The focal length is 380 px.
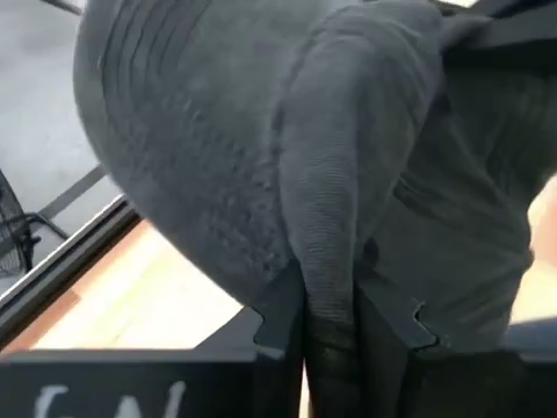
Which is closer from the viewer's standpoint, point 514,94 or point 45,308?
point 514,94

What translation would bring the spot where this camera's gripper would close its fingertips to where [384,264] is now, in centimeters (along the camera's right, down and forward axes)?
(2.0, -0.2, 1.0)

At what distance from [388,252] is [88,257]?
0.273 m

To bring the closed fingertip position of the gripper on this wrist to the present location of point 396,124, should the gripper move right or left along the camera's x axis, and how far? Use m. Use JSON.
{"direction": "right", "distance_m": 0.018}

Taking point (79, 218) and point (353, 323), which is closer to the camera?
point (353, 323)

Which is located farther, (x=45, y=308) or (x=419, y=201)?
(x=45, y=308)

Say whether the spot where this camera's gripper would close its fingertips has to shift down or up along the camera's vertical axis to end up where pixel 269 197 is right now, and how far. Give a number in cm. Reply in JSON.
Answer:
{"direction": "up", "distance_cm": 2.3}

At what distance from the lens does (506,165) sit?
138 millimetres

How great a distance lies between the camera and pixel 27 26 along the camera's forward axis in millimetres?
2509

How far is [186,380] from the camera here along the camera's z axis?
35mm

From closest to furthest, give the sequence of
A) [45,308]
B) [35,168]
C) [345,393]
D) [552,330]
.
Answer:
[345,393] < [552,330] < [45,308] < [35,168]

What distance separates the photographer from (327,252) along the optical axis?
0.084 meters

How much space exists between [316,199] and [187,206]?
0.189ft

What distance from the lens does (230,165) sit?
0.116 metres

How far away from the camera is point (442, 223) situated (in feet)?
0.429

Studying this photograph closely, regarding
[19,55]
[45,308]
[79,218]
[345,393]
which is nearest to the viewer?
[345,393]

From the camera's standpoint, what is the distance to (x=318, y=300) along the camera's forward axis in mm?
82

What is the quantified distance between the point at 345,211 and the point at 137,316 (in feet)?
0.812

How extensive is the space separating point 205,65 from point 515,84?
4.27 inches

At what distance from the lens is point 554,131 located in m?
0.132

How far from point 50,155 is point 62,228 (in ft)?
1.526

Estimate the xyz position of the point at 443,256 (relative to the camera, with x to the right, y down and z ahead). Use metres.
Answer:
(0.059, 0.017, 0.131)

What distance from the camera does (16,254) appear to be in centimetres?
117.6

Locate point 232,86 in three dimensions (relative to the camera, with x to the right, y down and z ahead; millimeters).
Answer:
(-14, -39, 119)

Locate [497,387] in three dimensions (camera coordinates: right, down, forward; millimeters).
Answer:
(23, 19, 38)

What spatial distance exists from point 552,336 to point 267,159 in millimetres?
240

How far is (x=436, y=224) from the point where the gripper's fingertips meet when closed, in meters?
0.049
